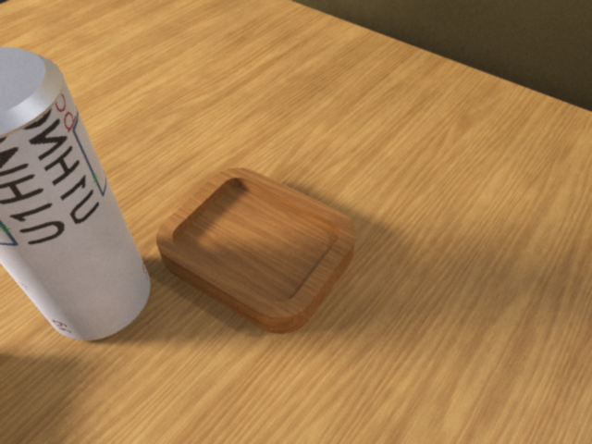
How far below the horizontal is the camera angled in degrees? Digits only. 50
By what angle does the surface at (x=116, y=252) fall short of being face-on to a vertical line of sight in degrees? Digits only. 90
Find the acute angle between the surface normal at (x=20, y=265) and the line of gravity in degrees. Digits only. 90
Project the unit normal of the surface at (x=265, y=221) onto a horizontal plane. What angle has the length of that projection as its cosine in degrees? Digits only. 90
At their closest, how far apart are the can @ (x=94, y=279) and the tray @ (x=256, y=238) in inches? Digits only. 0.4
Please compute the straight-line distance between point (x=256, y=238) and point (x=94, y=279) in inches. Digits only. 3.7
